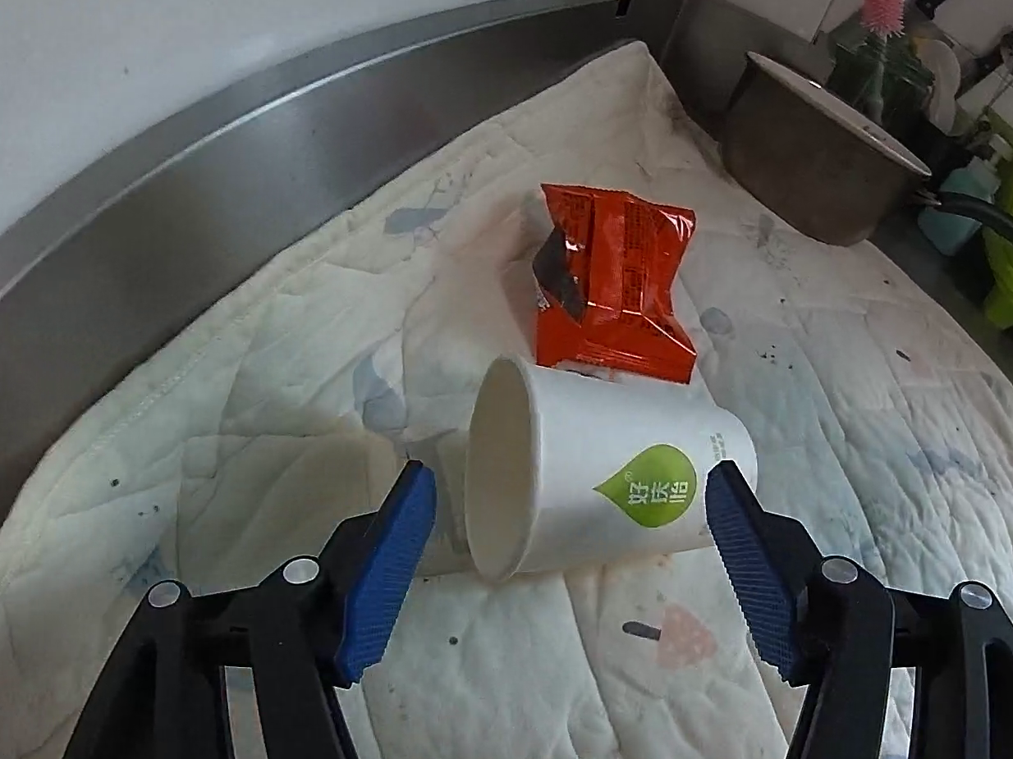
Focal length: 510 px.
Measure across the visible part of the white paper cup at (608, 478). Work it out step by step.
Real size ≈ 5.3 cm
Edges: (594, 563), (625, 384)
Apparent size = √((625 − 594)² + (563 − 384)²) = 182 px
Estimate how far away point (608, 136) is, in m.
0.340
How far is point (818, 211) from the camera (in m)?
0.349
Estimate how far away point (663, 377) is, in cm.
23.5
